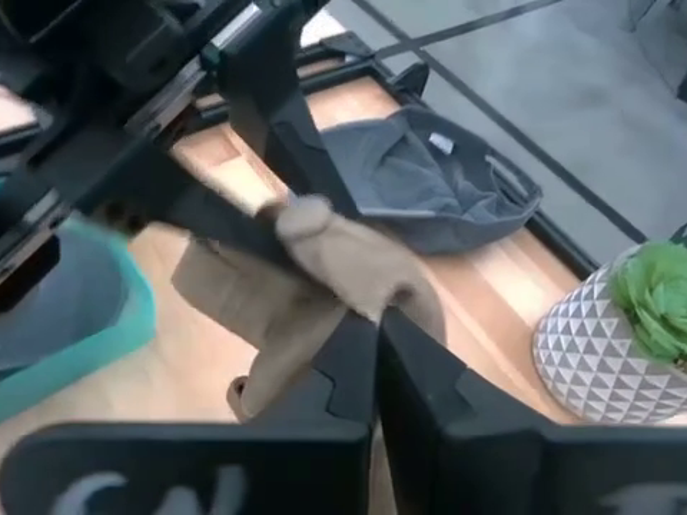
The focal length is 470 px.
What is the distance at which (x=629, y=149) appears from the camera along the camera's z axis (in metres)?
2.208

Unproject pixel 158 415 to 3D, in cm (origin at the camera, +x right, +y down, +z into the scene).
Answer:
(-15.4, 13.2, 38.3)

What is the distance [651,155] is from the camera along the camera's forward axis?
7.254 feet

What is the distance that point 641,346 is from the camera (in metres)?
0.349

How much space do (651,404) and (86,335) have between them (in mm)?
458

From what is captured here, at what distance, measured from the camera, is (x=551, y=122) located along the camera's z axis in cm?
221.1

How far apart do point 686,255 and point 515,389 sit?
186mm

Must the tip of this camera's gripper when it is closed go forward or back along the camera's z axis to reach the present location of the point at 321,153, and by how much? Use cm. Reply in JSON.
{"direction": "forward", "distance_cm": 4.4}

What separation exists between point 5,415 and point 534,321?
492 millimetres

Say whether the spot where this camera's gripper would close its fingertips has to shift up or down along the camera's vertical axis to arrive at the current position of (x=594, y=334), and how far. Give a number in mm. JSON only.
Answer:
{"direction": "down", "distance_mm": 45}

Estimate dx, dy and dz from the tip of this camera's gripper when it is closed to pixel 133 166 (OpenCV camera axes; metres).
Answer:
(-0.064, -0.043, 0.014)

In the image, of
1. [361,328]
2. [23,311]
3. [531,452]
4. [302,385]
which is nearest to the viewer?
[531,452]

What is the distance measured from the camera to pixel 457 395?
6.6 cm

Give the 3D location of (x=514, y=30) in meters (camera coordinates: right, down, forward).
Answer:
(0.950, -1.263, 2.596)

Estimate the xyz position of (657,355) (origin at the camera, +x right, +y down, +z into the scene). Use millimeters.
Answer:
(229, 71, 342)

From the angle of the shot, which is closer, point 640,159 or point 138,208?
point 138,208

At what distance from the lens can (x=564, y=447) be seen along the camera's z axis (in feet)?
0.117

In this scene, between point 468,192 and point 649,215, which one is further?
point 649,215

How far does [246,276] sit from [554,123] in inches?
93.87

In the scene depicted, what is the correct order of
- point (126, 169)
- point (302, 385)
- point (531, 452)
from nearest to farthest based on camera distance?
point (531, 452)
point (302, 385)
point (126, 169)

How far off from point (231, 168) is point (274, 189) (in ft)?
0.192

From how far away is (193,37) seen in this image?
0.456 feet

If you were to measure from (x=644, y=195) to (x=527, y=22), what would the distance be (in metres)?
1.268

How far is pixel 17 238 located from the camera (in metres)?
0.133

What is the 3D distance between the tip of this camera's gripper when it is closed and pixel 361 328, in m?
0.020

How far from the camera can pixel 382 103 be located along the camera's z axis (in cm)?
65.6
